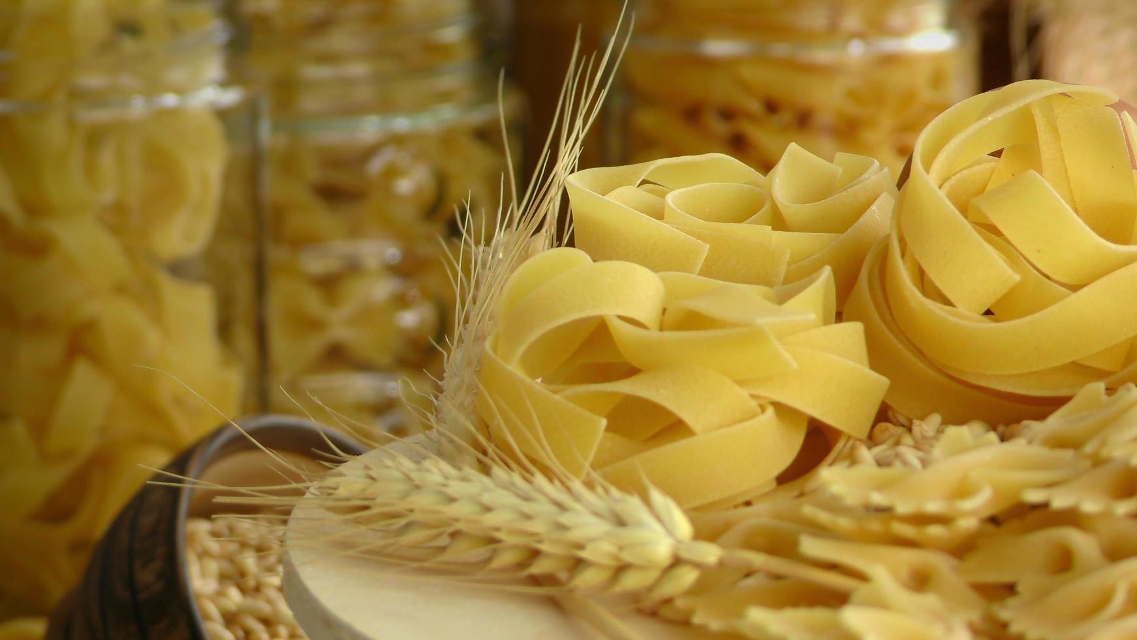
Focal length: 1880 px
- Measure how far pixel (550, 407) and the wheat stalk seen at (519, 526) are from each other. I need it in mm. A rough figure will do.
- 26 mm
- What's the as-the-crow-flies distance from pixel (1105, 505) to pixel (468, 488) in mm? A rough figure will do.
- 102 mm
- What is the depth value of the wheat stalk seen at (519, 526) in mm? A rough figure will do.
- 302 mm
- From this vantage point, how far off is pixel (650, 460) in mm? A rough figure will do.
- 316 mm
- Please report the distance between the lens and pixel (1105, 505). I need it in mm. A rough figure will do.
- 285 mm
